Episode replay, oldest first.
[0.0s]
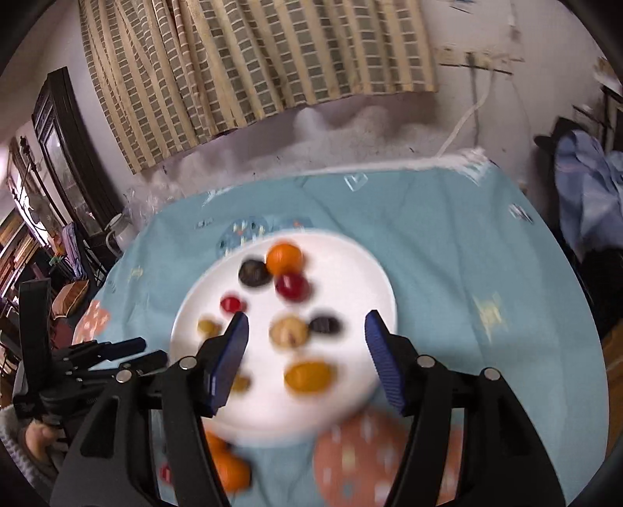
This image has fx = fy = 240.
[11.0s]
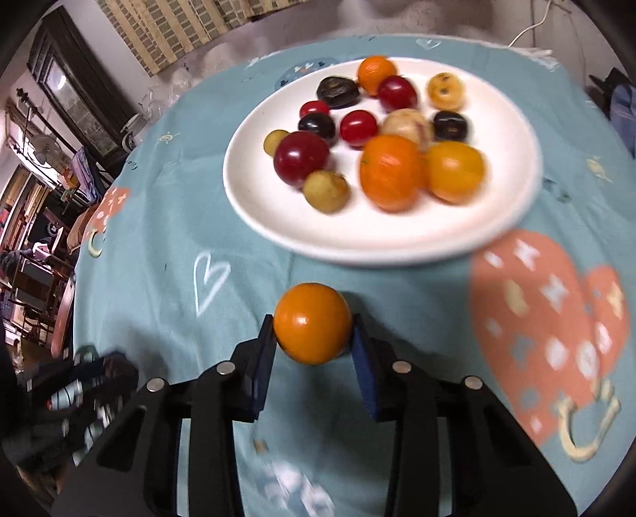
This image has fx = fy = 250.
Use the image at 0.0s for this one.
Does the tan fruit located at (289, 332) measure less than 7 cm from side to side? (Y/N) Y
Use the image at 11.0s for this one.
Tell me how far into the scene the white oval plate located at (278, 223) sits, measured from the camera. 15 cm
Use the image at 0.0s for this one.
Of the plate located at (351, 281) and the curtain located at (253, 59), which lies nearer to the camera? The plate
